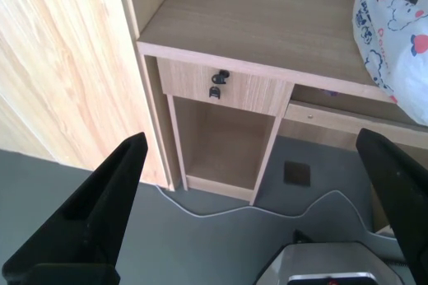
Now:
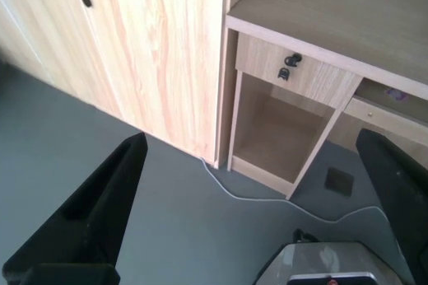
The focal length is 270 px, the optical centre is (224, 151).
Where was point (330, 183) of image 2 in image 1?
[289, 177]
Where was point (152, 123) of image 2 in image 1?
[91, 161]
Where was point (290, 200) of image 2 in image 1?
[255, 205]
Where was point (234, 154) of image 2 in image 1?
[187, 174]
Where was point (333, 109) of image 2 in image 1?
[274, 117]
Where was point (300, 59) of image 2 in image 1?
[227, 75]
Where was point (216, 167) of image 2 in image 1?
[172, 190]
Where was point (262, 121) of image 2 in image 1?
[208, 131]
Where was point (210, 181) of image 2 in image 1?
[169, 206]
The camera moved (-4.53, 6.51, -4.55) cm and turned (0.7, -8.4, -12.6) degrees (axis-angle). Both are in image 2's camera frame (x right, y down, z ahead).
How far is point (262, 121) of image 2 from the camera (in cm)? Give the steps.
In image 1: (208, 131)
Lens distortion: small
With the camera's turn undone = (208, 131) rotated by (-0.7, 8.4, 12.6) degrees = (252, 136)
Disparity in y = 136 − 121 = 15 px
Pixels from centre = 136 − 151 = -15 px
Depth = (focal length × move down − pixels from centre × move ahead) ÷ disparity = (270 × 6.51 − (-15) × (-4.55)) ÷ 15 = (1757.7 − 68.25) ÷ 15 = 1689.45 ÷ 15 = 112.6 cm
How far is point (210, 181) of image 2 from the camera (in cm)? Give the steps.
In image 1: (169, 206)
Lens distortion: small
With the camera's turn undone = (169, 206) rotated by (-0.7, 8.4, 12.6) degrees = (198, 199)
Disparity in y = 199 − 181 = 18 px
Pixels from centre = 199 − 151 = 48 px
Depth = (focal length × move down − pixels from centre × move ahead) ÷ disparity = (270 × 6.51 − 48 × (-4.55)) ÷ 18 = (1757.7 − (-218.4)) ÷ 18 = 1976.1 ÷ 18 = 109.8 cm
